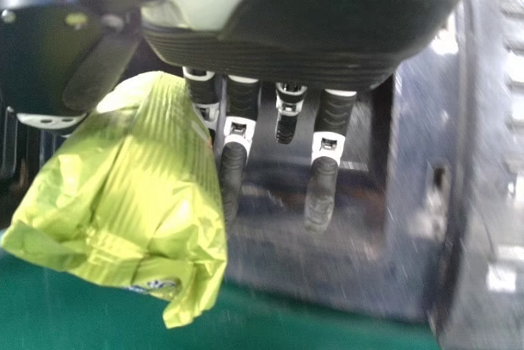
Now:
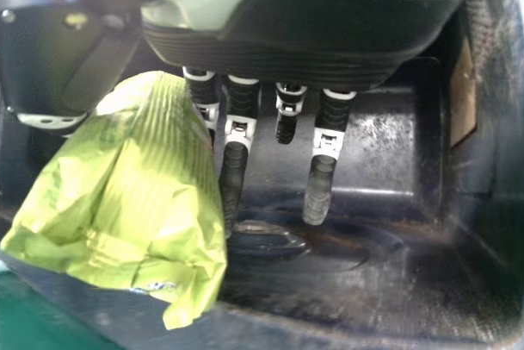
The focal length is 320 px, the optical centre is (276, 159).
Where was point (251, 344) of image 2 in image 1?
[252, 249]
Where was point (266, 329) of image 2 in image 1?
[260, 240]
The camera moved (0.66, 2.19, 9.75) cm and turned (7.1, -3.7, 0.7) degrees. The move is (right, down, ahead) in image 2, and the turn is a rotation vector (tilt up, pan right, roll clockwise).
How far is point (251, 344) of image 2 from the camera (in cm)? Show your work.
In image 1: (252, 249)
Lens distortion: too large to triangulate
Depth by eye ~ 9.5 cm
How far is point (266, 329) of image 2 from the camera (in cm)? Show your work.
In image 1: (260, 240)
Lens distortion: too large to triangulate
Depth by eye ~ 9.4 cm
